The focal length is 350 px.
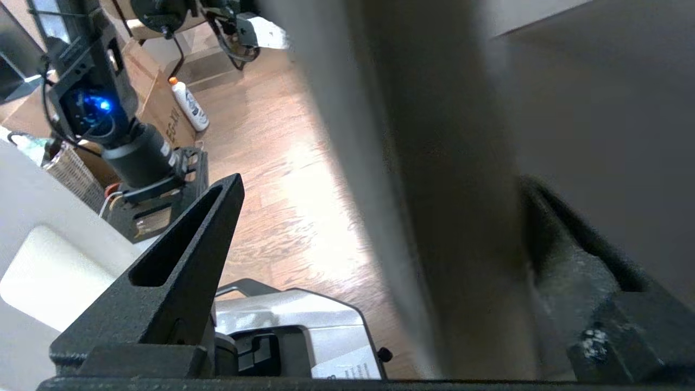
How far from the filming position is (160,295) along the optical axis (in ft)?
0.238

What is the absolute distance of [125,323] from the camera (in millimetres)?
66

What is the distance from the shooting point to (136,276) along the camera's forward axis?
7.9cm

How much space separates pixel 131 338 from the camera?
0.064 metres

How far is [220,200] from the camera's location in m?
0.107

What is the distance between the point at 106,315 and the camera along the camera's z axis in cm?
6.8
